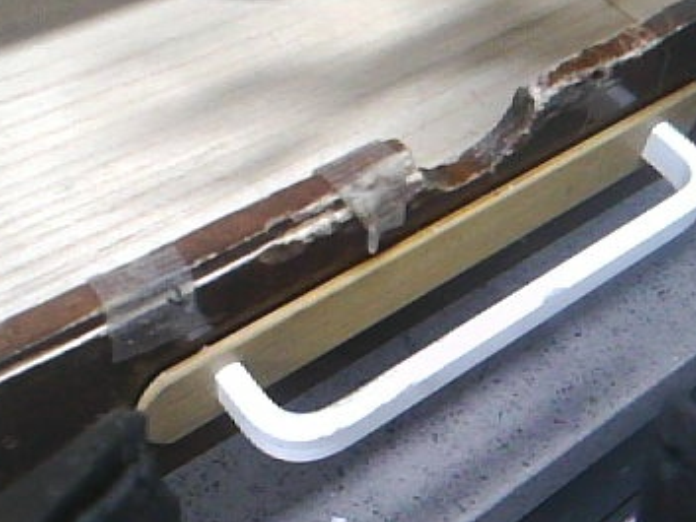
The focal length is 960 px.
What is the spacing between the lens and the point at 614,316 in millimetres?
435

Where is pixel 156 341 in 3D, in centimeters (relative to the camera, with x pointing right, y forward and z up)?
(-4.2, 21.9, -1.8)

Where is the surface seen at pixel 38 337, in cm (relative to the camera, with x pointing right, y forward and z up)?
(-6.2, 20.0, -1.6)

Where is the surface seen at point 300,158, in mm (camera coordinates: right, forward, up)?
(-16, 327, 35)

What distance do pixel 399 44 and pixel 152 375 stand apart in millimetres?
192

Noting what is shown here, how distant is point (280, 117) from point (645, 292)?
203mm

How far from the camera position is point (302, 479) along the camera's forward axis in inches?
15.09

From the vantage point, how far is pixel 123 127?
0.336 m

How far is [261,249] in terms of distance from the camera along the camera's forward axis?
0.726ft

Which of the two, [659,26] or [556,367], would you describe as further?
[556,367]

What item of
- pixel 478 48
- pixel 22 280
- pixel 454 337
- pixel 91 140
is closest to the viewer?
pixel 454 337

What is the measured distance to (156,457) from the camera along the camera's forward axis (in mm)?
243

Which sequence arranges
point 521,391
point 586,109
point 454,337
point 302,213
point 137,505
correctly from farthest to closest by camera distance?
point 521,391 → point 586,109 → point 454,337 → point 302,213 → point 137,505

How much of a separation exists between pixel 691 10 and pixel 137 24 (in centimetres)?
20.3

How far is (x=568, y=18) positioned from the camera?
0.382 m

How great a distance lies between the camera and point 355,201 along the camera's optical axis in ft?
0.760

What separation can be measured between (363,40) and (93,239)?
0.132 metres

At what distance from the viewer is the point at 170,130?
0.336 m

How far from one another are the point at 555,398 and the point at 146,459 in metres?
0.322

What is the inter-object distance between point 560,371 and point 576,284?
0.536 ft

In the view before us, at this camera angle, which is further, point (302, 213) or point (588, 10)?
point (588, 10)

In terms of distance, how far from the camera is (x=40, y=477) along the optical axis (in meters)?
0.094
